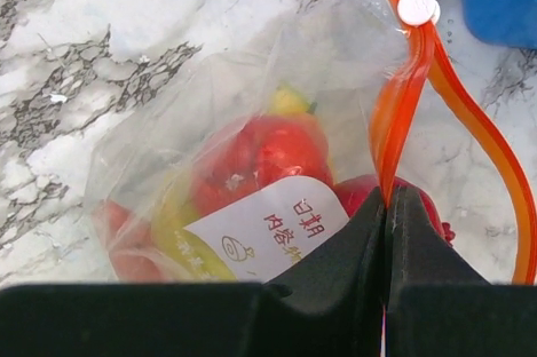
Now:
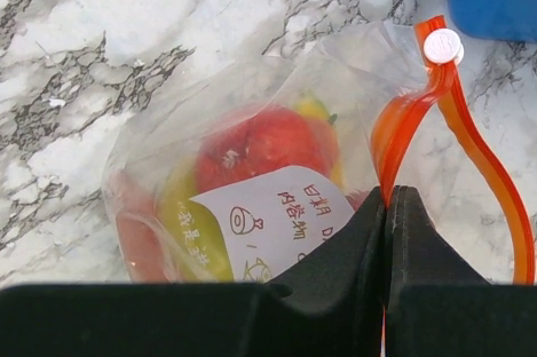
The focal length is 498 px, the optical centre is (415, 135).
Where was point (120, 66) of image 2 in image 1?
[125, 62]
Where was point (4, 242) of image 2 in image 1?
[0, 242]
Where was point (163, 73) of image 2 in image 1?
[168, 71]
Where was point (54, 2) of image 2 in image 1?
out of view
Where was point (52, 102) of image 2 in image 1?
[53, 97]
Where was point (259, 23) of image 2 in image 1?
[269, 21]
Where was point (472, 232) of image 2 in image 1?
[476, 244]
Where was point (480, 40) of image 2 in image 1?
[493, 47]
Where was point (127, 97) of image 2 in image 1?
[131, 95]
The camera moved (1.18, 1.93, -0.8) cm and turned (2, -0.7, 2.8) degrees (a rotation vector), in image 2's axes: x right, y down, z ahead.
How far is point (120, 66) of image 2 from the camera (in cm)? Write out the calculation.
In image 1: (125, 62)
Lens distortion: small
Without the rotation = (125, 62) rotated by (-2, 0.7, -2.8) degrees = (131, 94)
Shift in y = 94 − 66 = 28 px
Pixels from centre = 94 − 135 = -41 px
Depth = (focal length × move down − pixels from centre × move ahead) ÷ shift = (498 × 1.93 − (-41) × (-0.8)) ÷ 28 = (961.14 − 32.8) ÷ 28 = 928.34 ÷ 28 = 33.2 cm
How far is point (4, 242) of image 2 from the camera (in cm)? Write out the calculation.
In image 1: (0, 242)
Lens distortion: too large to triangulate
Depth ≈ 28.7 cm
